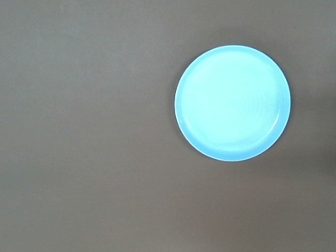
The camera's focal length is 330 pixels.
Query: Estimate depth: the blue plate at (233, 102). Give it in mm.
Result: approx. 536 mm
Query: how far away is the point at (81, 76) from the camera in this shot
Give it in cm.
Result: approx. 57.0 cm
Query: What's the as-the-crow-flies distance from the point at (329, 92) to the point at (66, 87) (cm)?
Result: approx. 43.7 cm
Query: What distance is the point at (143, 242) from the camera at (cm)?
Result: approx. 60.6 cm
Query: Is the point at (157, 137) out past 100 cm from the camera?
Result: no
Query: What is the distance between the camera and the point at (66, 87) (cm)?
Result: approx. 57.7 cm
